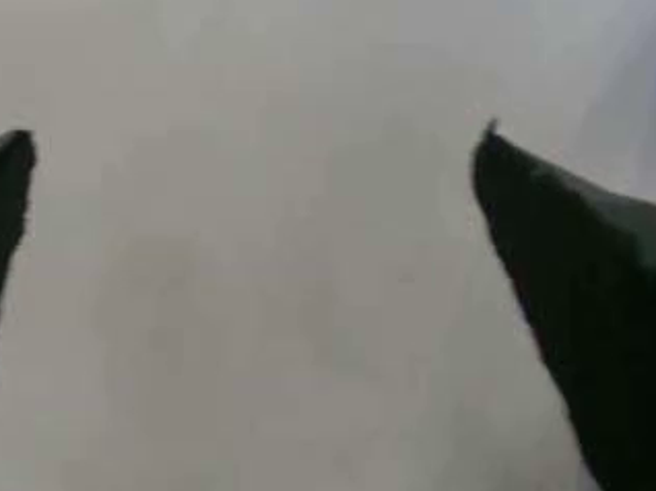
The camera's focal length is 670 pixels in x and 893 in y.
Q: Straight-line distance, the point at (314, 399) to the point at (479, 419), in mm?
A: 119 mm.
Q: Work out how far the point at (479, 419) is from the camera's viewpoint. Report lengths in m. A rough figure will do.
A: 0.52 m.
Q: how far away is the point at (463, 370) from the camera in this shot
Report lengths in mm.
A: 510 mm.
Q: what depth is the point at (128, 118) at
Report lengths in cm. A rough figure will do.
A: 42 cm.
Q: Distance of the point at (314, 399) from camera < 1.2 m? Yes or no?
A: Yes.
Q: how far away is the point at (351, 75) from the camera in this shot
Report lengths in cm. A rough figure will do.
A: 43 cm.
